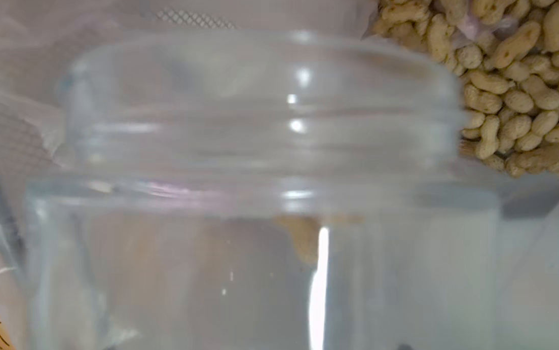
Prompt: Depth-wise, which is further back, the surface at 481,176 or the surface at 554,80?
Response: The surface at 481,176.

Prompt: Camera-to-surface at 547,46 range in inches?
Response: Approximately 9.1 inches.

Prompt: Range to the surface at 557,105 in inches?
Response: Approximately 9.3 inches.

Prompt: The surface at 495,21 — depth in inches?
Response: Approximately 9.1 inches.

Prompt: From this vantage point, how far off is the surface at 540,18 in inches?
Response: Approximately 9.1 inches.

